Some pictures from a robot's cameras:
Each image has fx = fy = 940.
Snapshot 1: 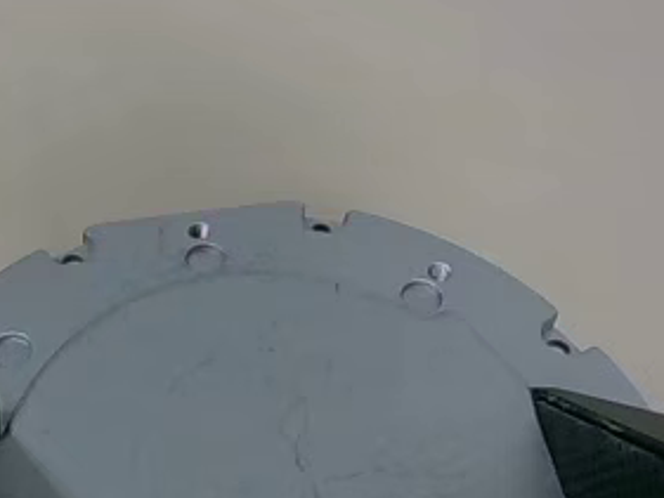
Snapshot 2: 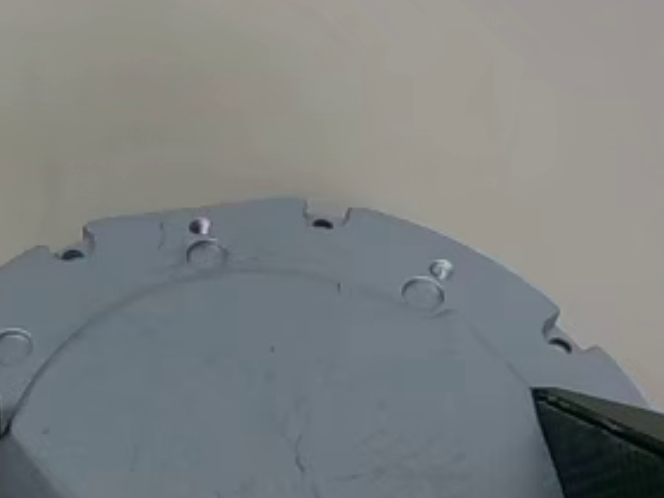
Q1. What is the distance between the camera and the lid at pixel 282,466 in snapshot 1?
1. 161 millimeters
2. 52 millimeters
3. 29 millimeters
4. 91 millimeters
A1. 4

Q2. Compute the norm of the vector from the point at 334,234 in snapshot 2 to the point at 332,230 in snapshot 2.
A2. 1 millimeter

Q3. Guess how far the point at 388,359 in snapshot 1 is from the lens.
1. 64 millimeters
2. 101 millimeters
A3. 2

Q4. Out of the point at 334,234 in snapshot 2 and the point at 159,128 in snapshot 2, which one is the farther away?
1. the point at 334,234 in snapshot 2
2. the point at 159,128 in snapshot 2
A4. 2

